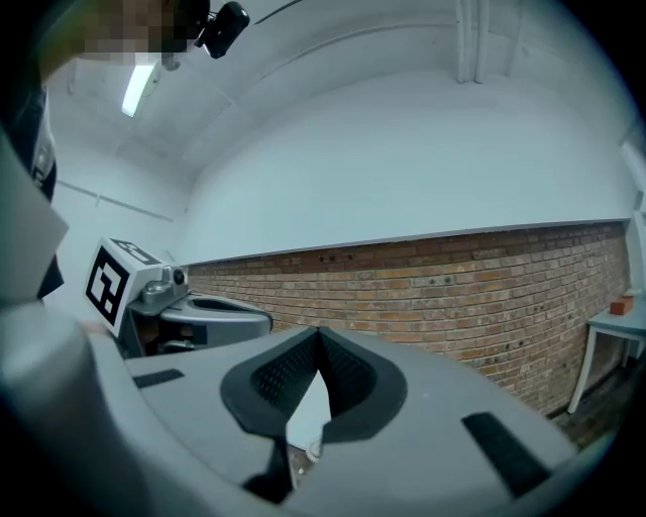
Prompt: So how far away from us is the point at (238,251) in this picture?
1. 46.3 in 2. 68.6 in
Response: 1

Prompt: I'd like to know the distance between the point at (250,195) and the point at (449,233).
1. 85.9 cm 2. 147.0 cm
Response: 2

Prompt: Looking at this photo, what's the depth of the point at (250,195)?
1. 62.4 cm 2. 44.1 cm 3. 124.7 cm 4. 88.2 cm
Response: 3

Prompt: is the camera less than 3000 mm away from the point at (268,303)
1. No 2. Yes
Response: 2

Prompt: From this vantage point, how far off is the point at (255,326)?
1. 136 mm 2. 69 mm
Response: 1

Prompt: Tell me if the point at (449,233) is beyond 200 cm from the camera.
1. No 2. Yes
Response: 1

